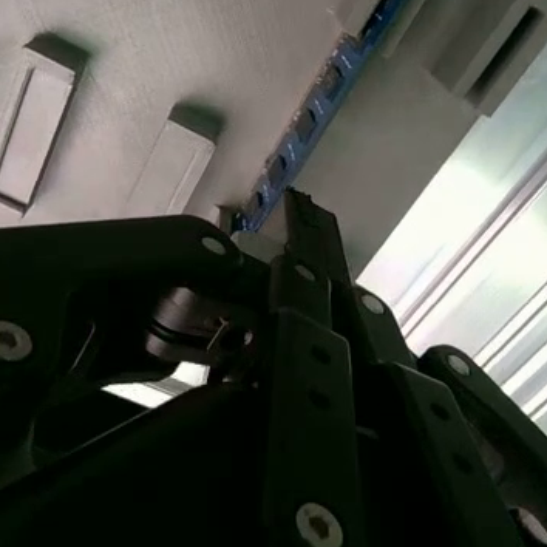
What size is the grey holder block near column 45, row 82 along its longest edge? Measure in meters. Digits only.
0.058
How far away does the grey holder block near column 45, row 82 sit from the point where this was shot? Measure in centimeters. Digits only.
18.5
